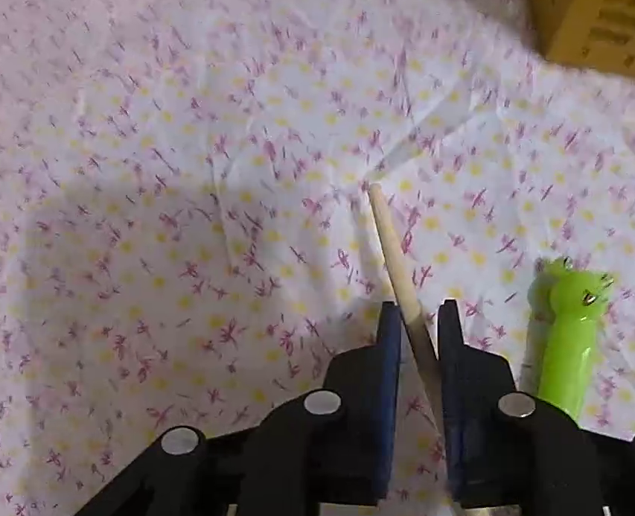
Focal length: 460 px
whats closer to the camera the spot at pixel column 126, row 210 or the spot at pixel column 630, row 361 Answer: The spot at pixel column 630, row 361
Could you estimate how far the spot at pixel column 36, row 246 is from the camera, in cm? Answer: 15.7 cm
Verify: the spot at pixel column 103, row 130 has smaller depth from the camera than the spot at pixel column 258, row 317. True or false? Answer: False
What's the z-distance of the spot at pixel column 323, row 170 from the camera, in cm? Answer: 15.5 cm
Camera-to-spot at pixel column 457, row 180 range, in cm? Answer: 15.0 cm
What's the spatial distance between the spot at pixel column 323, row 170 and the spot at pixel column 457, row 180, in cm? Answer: 4.6 cm
